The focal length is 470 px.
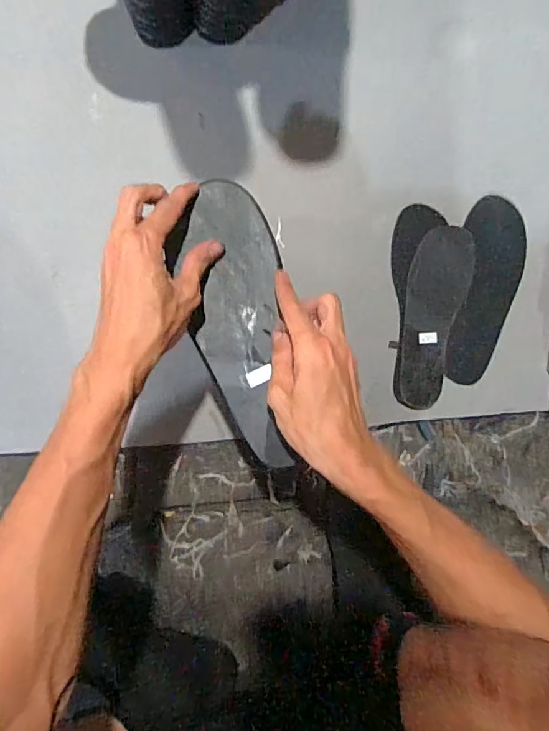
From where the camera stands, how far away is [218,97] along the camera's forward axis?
558 millimetres

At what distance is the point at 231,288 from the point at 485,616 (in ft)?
1.098

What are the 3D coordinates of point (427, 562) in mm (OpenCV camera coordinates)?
(118, 152, 363)

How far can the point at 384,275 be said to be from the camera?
57.6 cm

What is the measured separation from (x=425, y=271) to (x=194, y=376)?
31.1 cm

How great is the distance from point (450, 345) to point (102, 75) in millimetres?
530

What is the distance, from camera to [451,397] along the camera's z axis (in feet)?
1.992

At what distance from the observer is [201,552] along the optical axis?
1.872 ft

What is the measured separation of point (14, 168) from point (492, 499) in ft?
2.335

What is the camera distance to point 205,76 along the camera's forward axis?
0.556m

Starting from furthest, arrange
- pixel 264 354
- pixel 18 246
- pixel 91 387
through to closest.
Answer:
pixel 18 246 → pixel 264 354 → pixel 91 387

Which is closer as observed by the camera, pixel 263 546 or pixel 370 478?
pixel 370 478

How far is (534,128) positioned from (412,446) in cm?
42.1

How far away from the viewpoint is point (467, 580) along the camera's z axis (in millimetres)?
361

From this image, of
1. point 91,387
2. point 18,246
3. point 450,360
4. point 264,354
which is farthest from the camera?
point 450,360

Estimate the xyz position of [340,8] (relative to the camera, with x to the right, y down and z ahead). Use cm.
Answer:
(7.9, -42.6, 56.2)

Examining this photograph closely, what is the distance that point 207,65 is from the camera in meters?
0.555

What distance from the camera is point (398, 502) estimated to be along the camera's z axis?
35.8 cm

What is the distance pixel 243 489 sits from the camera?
1.823ft

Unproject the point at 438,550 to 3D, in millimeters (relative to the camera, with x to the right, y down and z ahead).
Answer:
(125, 142, 361)

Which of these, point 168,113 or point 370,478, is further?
point 168,113

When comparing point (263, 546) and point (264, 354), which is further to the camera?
point (263, 546)

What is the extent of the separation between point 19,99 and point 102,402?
43.3 centimetres
